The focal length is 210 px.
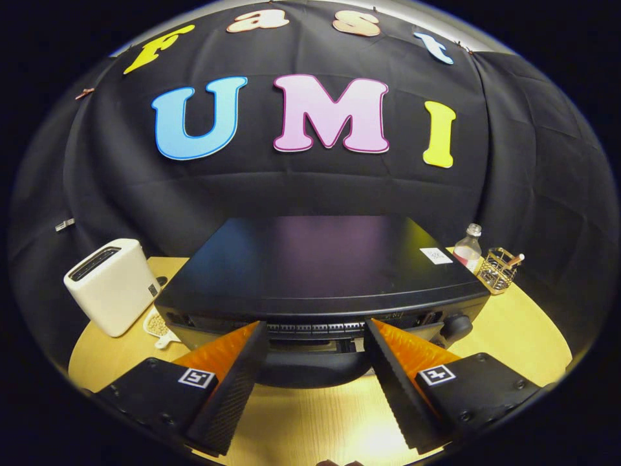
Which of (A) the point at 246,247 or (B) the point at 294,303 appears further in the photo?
(A) the point at 246,247

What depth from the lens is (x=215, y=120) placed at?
0.497 m

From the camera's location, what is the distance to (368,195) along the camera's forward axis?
2.193 feet

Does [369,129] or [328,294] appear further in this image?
[369,129]

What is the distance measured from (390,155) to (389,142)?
0.169 feet

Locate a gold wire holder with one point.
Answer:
(499,268)

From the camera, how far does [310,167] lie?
0.606 m

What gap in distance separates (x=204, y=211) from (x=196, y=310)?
0.537 m

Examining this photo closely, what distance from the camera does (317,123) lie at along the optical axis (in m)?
0.552

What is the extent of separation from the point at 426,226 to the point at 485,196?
40.5 centimetres

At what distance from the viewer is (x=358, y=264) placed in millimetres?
207

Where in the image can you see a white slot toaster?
(110,285)

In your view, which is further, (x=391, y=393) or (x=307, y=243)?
(x=307, y=243)

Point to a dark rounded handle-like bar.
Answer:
[311, 372]

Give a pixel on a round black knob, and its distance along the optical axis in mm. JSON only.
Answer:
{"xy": [455, 323], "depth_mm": 158}

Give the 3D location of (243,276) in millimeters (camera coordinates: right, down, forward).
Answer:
(-63, 46, 188)

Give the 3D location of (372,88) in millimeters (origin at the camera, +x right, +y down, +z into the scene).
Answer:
(198, -546, 517)

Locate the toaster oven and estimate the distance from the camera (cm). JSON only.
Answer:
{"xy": [314, 272], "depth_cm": 19.5}

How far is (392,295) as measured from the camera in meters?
0.161

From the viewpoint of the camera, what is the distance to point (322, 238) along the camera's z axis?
26.0cm

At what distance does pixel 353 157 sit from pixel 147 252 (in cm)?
80.8

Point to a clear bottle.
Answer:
(468, 246)

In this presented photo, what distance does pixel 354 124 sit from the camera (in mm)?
567
